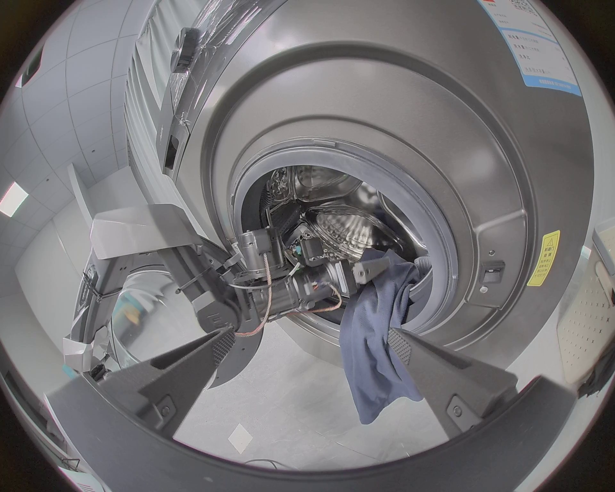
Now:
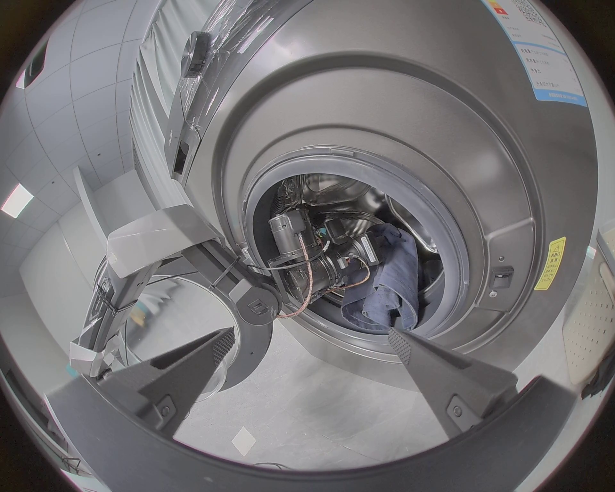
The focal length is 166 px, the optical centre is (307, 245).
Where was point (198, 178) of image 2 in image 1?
[188, 172]
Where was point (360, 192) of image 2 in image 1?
[352, 188]
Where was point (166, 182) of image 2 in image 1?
[159, 177]
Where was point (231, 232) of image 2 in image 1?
[221, 227]
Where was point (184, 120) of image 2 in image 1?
[173, 115]
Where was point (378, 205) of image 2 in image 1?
[370, 200]
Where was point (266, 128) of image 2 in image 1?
[252, 121]
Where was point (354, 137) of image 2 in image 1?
[337, 127]
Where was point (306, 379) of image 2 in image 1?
[299, 375]
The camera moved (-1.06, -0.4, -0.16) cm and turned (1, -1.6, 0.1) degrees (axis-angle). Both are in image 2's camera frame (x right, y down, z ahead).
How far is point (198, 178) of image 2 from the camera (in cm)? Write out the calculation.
Same point in image 1: (188, 172)
Lens distortion: too large to triangulate
Depth by eye ~ 25.3 cm
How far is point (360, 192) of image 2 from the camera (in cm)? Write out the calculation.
Same point in image 1: (352, 188)
Lens distortion: small
Corrected for the turn = (352, 188) rotated by (-1, 1.6, -0.1) degrees = (357, 191)
Disparity in x = 357 - 360 = -3 px, too small to triangulate
Depth by eye ~ 41.8 cm
